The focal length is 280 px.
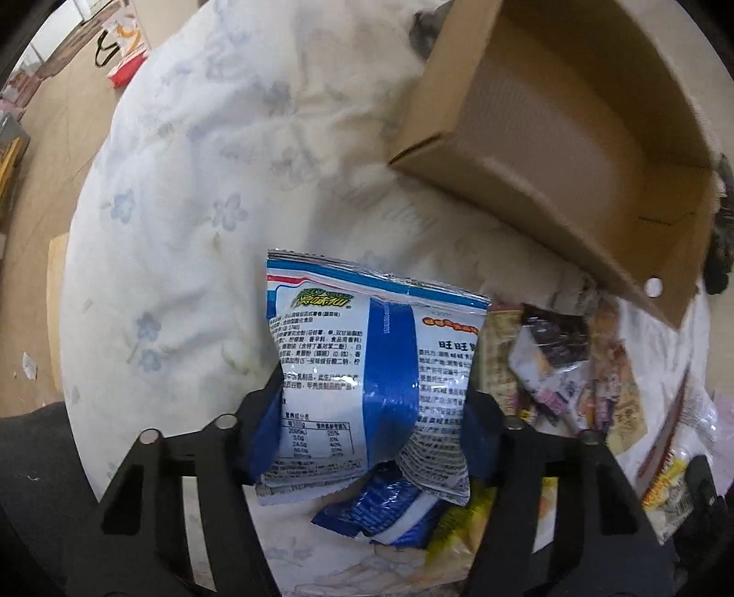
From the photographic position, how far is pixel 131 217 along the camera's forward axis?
115mm

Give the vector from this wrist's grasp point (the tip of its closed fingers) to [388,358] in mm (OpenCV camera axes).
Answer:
(7, -13, -38)

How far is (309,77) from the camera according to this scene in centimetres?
14.7

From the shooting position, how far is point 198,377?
0.121 metres

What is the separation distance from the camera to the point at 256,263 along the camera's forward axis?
0.433 feet

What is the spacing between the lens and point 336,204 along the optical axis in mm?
143

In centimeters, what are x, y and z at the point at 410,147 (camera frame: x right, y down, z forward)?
(1.7, -6.1, 10.6)

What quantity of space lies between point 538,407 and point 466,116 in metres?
0.177

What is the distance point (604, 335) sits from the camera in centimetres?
18.3

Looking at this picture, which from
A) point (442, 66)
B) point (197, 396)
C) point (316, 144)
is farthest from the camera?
point (316, 144)

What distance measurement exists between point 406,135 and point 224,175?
0.097m

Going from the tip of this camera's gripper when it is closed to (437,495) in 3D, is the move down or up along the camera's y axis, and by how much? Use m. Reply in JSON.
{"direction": "down", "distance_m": 0.050}

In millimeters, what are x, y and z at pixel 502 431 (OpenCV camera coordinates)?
(39, 40, 70)

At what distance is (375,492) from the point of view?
0.373 ft

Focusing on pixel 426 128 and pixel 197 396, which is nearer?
pixel 426 128

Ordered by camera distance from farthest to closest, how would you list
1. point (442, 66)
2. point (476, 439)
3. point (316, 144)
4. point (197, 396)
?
point (316, 144) > point (197, 396) > point (442, 66) > point (476, 439)

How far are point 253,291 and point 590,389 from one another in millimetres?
258

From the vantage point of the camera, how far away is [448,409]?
88 millimetres

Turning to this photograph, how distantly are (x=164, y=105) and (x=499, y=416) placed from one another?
0.826 feet

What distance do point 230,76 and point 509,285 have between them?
0.780ft

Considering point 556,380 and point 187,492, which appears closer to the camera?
point 187,492

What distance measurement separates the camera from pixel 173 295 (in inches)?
4.73

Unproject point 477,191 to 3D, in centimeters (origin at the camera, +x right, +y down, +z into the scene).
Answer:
(5.1, -4.9, 12.1)

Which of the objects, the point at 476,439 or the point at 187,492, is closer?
the point at 476,439

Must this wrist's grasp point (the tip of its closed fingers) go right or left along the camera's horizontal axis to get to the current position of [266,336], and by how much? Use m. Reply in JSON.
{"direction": "left", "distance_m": 0.050}

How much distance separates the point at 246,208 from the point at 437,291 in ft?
0.338

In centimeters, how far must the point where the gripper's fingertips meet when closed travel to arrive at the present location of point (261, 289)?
6.4
